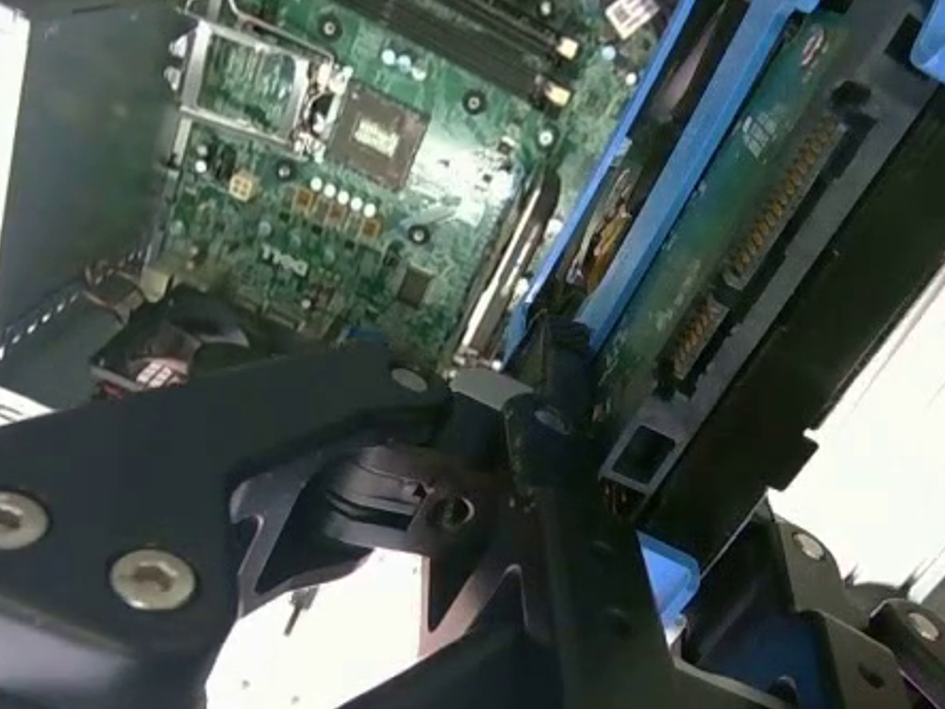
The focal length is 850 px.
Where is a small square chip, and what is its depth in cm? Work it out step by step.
Location: (375, 141)
Edges: (339, 121), (416, 152)
Apparent size = sqrt((416 - 339)^2 + (152 - 121)^2) = 83 px
Actual size ≈ 4.0 cm
Depth = focal length * actual size / apparent size = 850 * 4.0 / 83 = 41.0 cm
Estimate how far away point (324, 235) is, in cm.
45.0
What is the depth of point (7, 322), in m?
0.34
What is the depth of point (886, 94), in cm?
8.9
